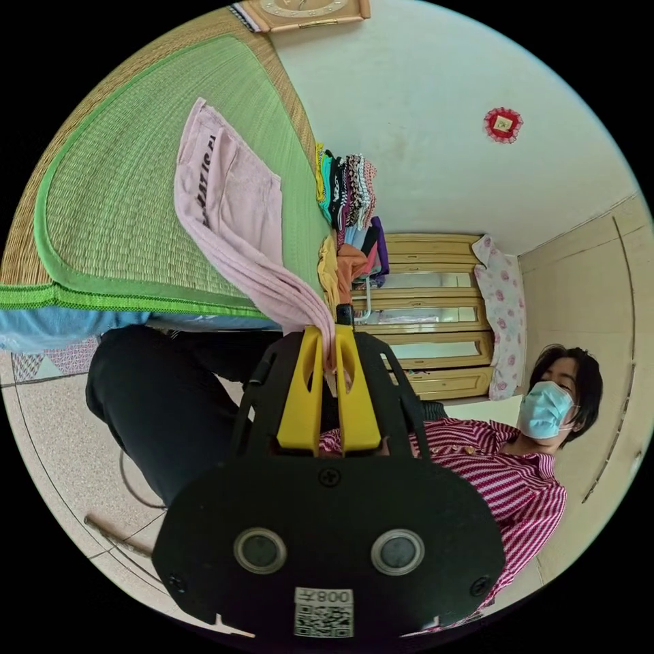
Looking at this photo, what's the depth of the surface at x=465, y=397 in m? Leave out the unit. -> 1.77
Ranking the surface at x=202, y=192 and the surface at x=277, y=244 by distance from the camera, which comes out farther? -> surface at x=277, y=244
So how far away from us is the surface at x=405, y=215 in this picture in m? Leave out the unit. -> 1.53
